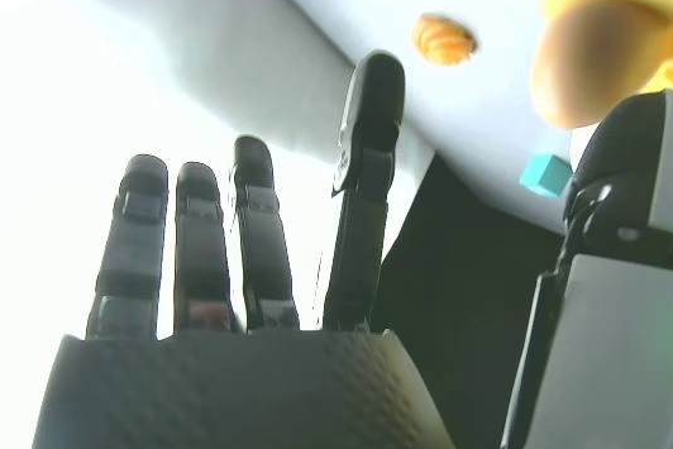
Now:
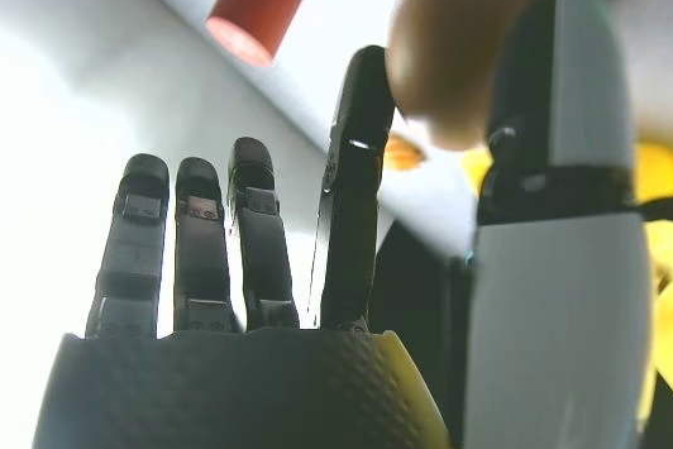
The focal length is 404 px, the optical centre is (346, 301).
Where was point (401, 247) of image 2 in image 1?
[439, 184]
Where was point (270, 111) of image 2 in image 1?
[300, 23]
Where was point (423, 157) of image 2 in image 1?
[474, 44]
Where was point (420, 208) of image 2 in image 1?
[466, 126]
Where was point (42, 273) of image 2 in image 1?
[82, 204]
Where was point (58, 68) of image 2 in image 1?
out of view
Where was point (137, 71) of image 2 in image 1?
out of view
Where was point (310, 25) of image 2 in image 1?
out of view
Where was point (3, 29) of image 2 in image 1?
out of view
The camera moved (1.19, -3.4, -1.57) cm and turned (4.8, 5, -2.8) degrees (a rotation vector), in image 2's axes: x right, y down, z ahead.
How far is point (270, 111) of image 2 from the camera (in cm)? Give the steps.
Match in image 1: (300, 23)
Lens distortion: too large to triangulate
Estimated depth: about 34.6 cm
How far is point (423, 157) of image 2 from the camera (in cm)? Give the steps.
Match in image 1: (474, 44)
Lens distortion: too large to triangulate
Estimated depth: about 27.3 cm
